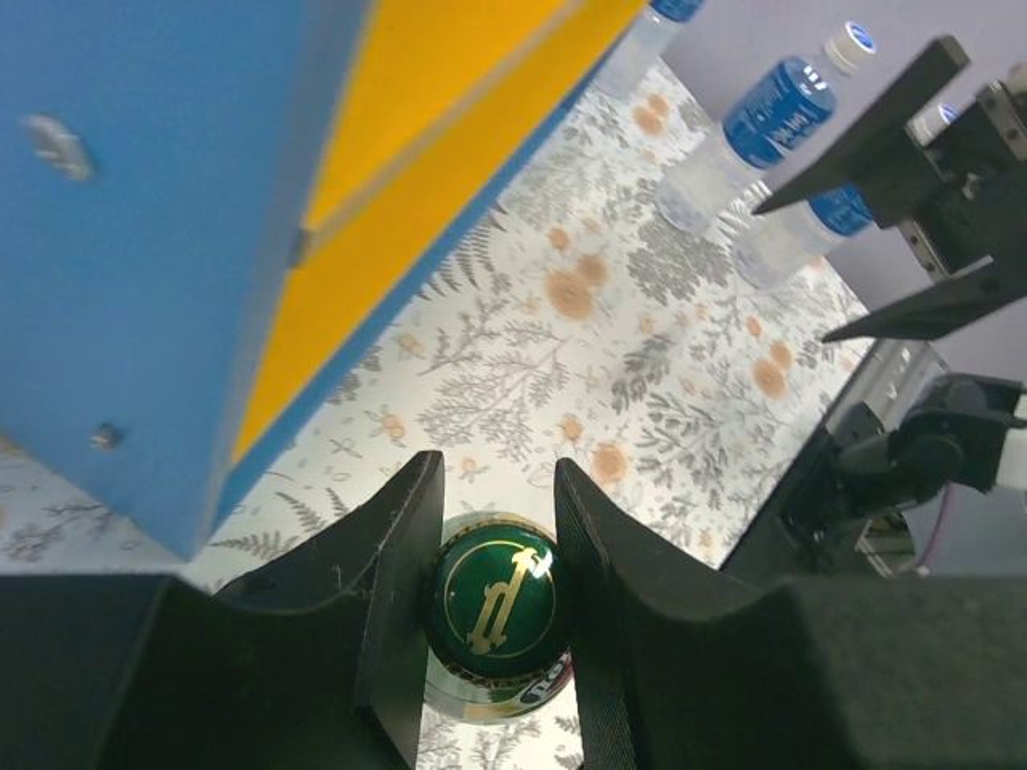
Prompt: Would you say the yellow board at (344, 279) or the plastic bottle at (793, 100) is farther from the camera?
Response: plastic bottle

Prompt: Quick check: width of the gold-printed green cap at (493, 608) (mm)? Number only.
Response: 22

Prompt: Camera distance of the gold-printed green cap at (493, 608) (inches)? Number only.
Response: 4.0

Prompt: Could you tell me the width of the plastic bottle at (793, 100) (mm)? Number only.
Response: 59

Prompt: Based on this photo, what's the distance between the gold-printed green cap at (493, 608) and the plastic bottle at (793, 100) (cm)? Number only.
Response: 52.4

